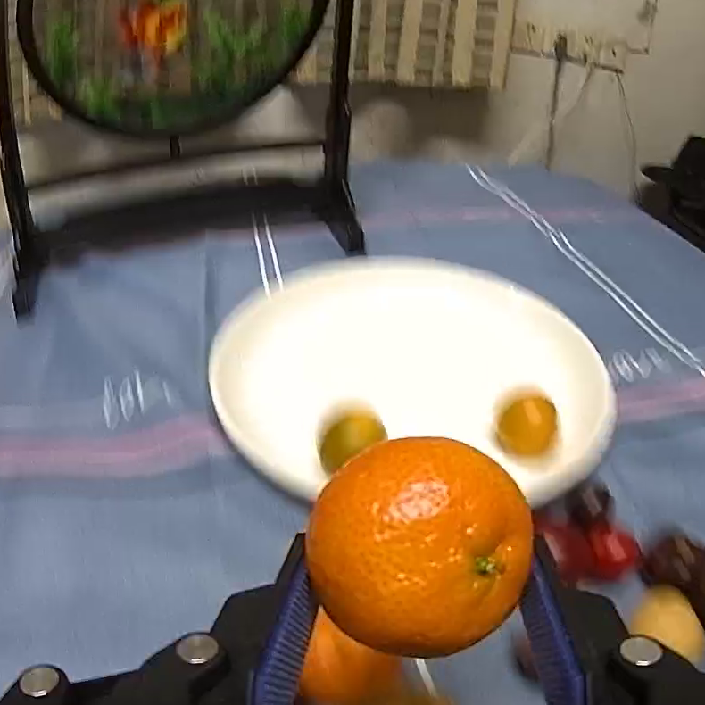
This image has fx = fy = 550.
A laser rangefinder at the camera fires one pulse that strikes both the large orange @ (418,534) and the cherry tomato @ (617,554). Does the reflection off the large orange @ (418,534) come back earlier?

yes

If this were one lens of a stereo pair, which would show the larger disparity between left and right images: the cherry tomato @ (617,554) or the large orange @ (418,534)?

the large orange

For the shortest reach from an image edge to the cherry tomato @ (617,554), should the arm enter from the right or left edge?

right

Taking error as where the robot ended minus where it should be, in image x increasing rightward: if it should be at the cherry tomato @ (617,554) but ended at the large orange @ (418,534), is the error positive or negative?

negative

